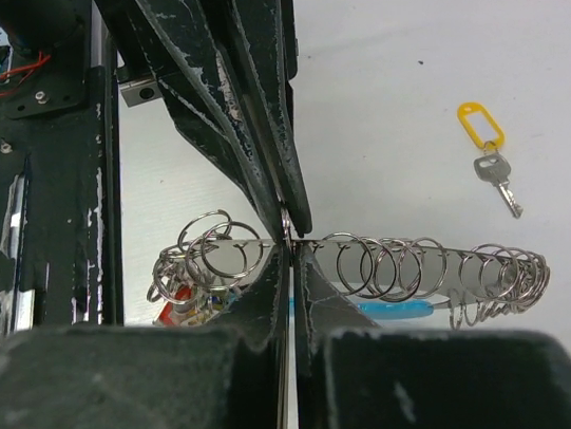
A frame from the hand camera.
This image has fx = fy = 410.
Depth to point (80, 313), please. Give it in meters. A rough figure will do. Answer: 0.28m from the camera.
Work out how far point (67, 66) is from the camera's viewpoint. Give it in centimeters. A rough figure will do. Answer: It's about 37cm away.
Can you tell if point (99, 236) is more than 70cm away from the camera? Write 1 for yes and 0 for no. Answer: 0
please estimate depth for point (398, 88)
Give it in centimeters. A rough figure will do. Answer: I'd say 34cm.
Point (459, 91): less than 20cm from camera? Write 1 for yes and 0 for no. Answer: 0
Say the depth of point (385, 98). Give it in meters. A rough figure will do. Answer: Roughly 0.34m from the viewpoint.
